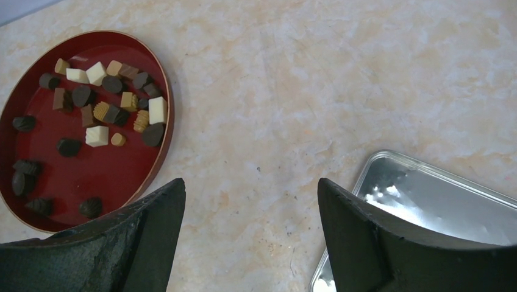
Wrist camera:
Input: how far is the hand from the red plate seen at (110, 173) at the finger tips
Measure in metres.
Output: 0.301
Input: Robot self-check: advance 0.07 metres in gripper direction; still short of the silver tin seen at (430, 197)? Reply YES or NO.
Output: NO
